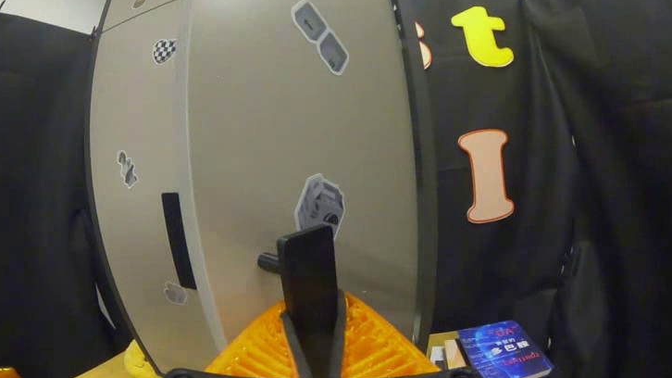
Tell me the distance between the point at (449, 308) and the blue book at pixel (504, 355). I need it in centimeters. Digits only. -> 35.8
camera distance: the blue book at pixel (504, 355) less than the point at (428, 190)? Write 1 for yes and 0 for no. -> 0
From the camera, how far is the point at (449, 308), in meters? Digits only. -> 0.872
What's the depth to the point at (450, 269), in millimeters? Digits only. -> 861
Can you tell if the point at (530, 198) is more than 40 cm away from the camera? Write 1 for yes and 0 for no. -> 1
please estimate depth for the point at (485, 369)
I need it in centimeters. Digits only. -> 48.9
